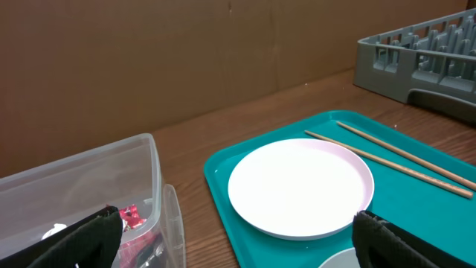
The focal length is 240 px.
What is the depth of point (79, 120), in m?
0.539
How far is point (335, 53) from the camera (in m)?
0.671
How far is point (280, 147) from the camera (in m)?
0.397
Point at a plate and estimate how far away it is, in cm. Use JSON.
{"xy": [301, 182], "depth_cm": 33.8}
